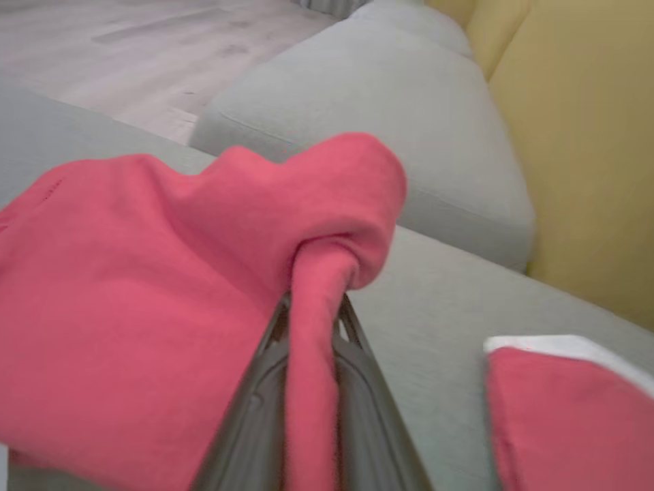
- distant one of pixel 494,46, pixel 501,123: pixel 494,46
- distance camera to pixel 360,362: 7.1 centimeters
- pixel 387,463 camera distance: 5.1 centimeters
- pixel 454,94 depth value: 78.3 centimeters
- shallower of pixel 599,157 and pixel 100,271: pixel 100,271
